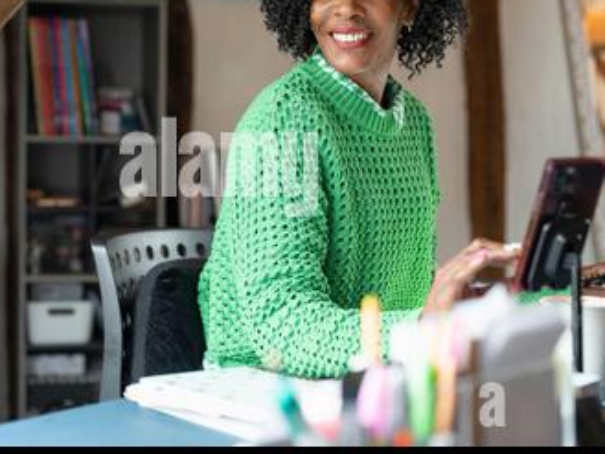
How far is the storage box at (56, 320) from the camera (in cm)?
404.7
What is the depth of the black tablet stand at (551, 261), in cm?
114.3
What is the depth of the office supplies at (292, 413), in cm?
94.6
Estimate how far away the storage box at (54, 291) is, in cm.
409.4
